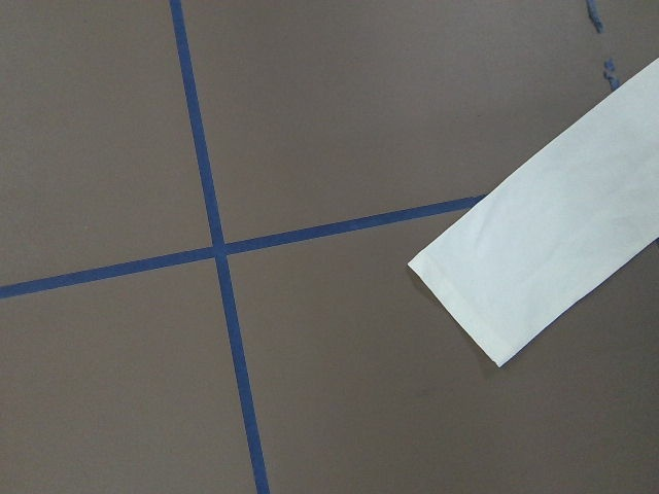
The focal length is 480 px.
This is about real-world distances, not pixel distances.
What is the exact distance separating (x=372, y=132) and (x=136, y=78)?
218 millimetres

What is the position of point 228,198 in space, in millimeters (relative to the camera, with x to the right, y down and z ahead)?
(-90, -46, 422)

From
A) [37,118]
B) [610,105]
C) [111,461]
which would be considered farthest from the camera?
[610,105]

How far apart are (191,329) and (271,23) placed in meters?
0.290

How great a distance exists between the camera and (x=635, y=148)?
456mm

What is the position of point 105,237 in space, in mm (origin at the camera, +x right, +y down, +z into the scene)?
(-191, -11, 409)

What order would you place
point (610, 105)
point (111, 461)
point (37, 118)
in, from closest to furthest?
point (111, 461) < point (37, 118) < point (610, 105)

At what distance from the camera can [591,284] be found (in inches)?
17.04

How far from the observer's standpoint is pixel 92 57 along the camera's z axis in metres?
0.430

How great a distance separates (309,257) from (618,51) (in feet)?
1.208

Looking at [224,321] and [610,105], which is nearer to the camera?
[224,321]

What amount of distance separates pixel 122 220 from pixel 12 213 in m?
0.091

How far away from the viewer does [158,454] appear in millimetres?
388

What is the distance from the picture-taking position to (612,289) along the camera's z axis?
1.429ft

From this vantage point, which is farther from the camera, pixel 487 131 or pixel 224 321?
pixel 487 131

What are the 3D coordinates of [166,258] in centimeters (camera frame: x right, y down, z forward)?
(-14.0, 0.8, 41.0)

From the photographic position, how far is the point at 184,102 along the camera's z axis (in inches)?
16.97

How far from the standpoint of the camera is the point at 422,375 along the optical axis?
41.3 cm

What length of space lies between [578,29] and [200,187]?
15.66 inches

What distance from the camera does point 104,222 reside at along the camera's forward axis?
410 mm

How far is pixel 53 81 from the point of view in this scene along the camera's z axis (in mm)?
424

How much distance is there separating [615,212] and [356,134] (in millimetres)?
251
